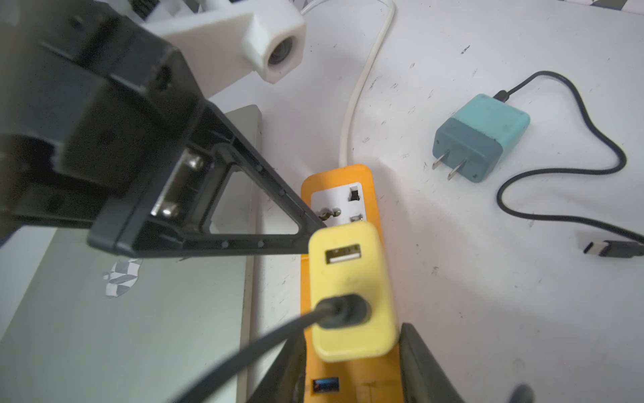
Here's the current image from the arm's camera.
| which farther the point at [181, 364] vs the yellow charger at [347, 279] | the point at [181, 364] |
| which farther the point at [230, 344] vs the point at [257, 50] | the point at [230, 344] |
| which farther the point at [435, 224] vs the point at [87, 147] | the point at [435, 224] |
| camera depth of the point at [564, 267] | 13.1 centimeters |
